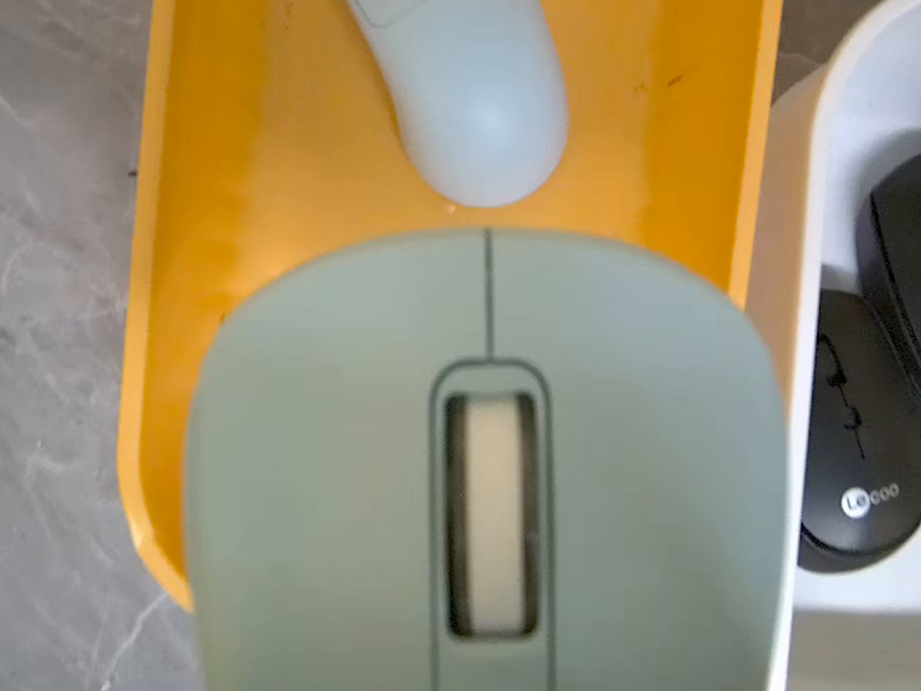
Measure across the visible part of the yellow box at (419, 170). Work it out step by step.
Physical span: about 16.4 cm
Edges: (141, 147), (758, 199)
Span in pixels = sqrt((758 - 141)^2 + (199 - 147)^2) = 619 px
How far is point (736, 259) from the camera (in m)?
0.183
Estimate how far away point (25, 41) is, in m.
0.223
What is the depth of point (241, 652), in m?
0.061
